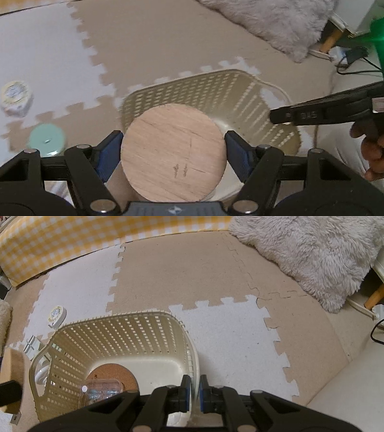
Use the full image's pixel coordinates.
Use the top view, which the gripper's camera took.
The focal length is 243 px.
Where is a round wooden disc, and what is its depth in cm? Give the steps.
Position in the image: (173, 151)
Endpoints: (120, 160), (226, 147)
Span in the image = √((226 - 120)² + (160 - 147)²) = 107 px
Actual span ≈ 6.1 cm
Distance = focal length · actual span / span in the image = 243 · 6.1 / 107 = 13.9 cm
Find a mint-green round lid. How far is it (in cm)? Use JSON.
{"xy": [47, 139], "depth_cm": 26.0}
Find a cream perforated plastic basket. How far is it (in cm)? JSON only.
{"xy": [240, 92], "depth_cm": 32.2}
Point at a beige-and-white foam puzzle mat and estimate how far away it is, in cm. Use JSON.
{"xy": [143, 38], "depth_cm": 46.0}
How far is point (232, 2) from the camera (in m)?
0.553
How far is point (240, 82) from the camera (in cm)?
31.3
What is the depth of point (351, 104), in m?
0.154
